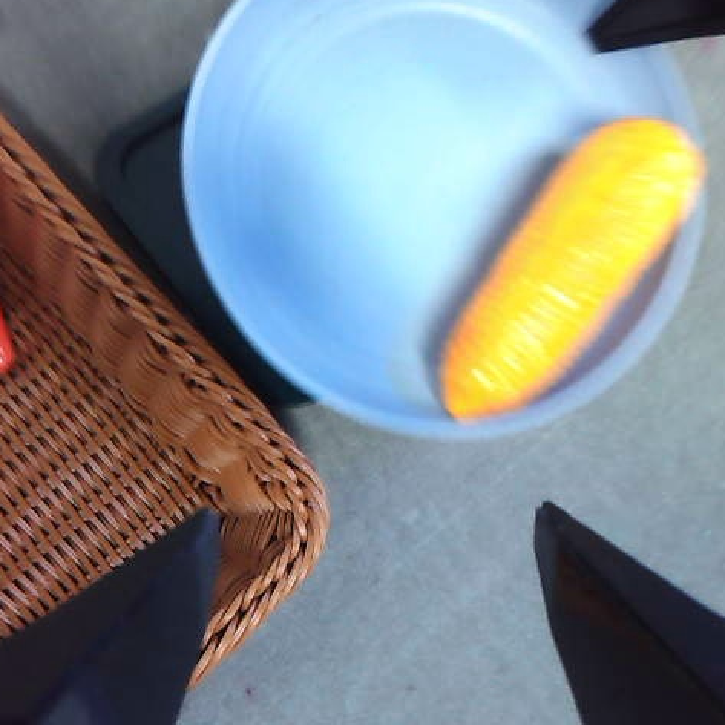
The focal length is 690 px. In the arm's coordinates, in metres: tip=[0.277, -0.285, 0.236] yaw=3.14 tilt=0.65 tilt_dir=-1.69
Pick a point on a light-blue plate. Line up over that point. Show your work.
Light-blue plate: pixel (336, 187)
Spot straight below the gripper: (344, 547)
Gap right in the image ≈ -0.006 m
Gap up in the image ≈ 0.154 m
Image right, in the arm's axes = (cos(yaw), sin(yaw)) = (cos(3.14), sin(3.14)) = (-1.000, 0.002)
Image up, in the arm's axes = (-sin(yaw), cos(yaw)) = (-0.002, -1.000)
Move = gap right · image right + gap up · image up = -0.006 · (-1.000, 0.002) + 0.154 · (-0.002, -1.000) = (0.006, -0.154) m
Target = tip + move = (0.277, -0.285) + (0.006, -0.154) = (0.283, -0.439) m
Distance to move = √(0.006² + (-0.154)²) = 0.154 m
Lined up before the move (within 0.02 m)? 0.154 ≥ 0.02, so no
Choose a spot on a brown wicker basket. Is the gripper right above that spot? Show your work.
Brown wicker basket: pixel (63, 449)
Spot straight below the gripper: (344, 547)
Gap right in the image ≈ -0.126 m
Gap up in the image ≈ 0.043 m
Image right, in the arm's axes = (cos(yaw), sin(yaw)) = (cos(3.14), sin(3.14)) = (-1.000, 0.002)
Image up, in the arm's axes = (-sin(yaw), cos(yaw)) = (-0.002, -1.000)
Move = gap right · image right + gap up · image up = -0.126 · (-1.000, 0.002) + 0.043 · (-0.002, -1.000) = (0.126, -0.043) m
Target = tip + move = (0.277, -0.285) + (0.126, -0.043) = (0.403, -0.328) m
Distance to move = √(0.126² + (-0.043)²) = 0.133 m
Lined up (within 0.02 m)? 0.133 ≥ 0.02, so no
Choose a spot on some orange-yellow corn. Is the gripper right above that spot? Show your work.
Orange-yellow corn: pixel (567, 264)
Spot straight below the gripper: (344, 547)
Gap right in the image ≈ 0.086 m
Gap up in the image ≈ 0.106 m
Image right, in the arm's axes = (cos(yaw), sin(yaw)) = (cos(3.14), sin(3.14)) = (-1.000, 0.002)
Image up, in the arm's axes = (-sin(yaw), cos(yaw)) = (-0.002, -1.000)
Move = gap right · image right + gap up · image up = 0.086 · (-1.000, 0.002) + 0.106 · (-0.002, -1.000) = (-0.086, -0.106) m
Target = tip + move = (0.277, -0.285) + (-0.086, -0.106) = (0.191, -0.391) m
Distance to move = √((-0.086)² + (-0.106)²) = 0.136 m
Lined up (within 0.02 m)? 0.136 ≥ 0.02, so no
